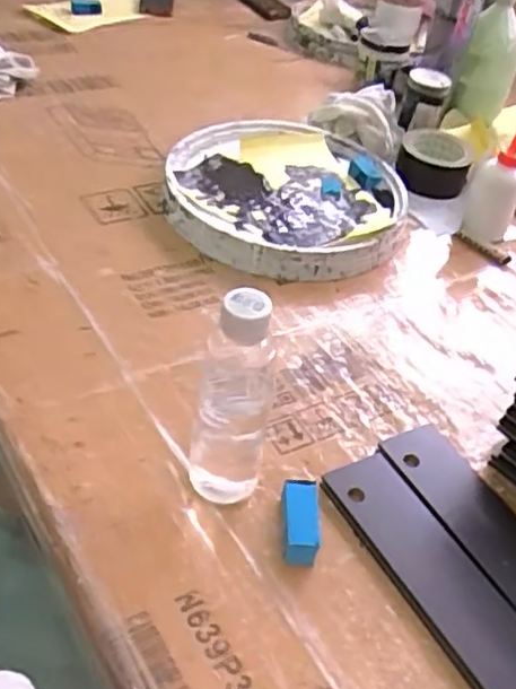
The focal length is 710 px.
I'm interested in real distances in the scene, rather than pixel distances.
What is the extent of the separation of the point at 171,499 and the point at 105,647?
0.125 metres

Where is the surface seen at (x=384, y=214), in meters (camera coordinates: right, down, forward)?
(0.146, -0.148, 0.823)

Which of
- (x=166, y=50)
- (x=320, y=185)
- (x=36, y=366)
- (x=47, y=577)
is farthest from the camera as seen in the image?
(x=47, y=577)

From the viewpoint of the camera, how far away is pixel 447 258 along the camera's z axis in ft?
2.807

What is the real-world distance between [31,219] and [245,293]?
1.325 ft

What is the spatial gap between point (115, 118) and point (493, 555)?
2.319 feet

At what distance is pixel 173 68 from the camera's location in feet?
3.548

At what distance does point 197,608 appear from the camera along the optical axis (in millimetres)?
483

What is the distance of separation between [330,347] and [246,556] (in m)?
0.259

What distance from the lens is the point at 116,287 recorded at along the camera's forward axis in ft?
2.386

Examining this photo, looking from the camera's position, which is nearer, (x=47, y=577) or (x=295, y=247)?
(x=295, y=247)

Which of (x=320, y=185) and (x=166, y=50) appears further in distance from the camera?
(x=166, y=50)

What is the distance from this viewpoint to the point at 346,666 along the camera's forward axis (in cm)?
46.7

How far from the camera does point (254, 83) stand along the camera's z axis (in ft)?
3.660

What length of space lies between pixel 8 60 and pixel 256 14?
0.499 m

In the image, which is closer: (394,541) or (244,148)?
(394,541)

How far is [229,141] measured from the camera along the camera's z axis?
898 millimetres

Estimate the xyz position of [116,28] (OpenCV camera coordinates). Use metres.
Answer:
(-0.211, -0.473, 1.120)

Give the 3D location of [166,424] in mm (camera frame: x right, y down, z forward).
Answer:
(-78, 69, 614)

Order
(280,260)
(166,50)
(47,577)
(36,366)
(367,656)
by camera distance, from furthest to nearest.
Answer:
(47,577)
(166,50)
(280,260)
(36,366)
(367,656)

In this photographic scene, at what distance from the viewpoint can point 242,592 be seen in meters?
0.497

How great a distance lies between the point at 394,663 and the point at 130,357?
1.137 feet

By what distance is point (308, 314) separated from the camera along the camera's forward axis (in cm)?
77.0
